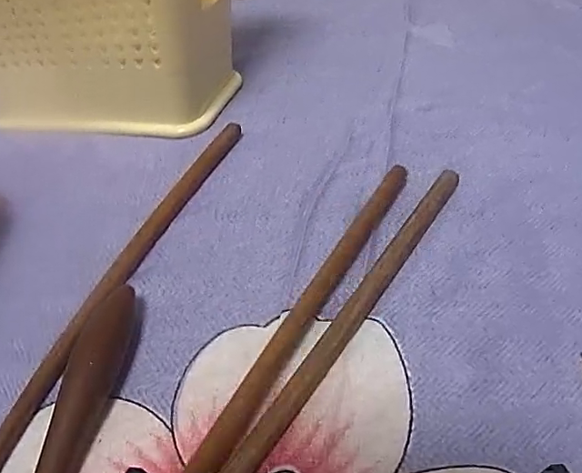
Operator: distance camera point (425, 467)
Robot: roughly 5.2 inches
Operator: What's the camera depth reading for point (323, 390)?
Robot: roughly 6.0 inches
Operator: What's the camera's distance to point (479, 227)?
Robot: roughly 7.8 inches
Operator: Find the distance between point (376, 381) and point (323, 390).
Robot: roughly 0.6 inches
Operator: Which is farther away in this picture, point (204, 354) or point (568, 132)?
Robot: point (568, 132)
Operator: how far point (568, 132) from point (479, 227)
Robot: roughly 3.7 inches
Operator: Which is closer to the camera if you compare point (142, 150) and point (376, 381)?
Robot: point (376, 381)
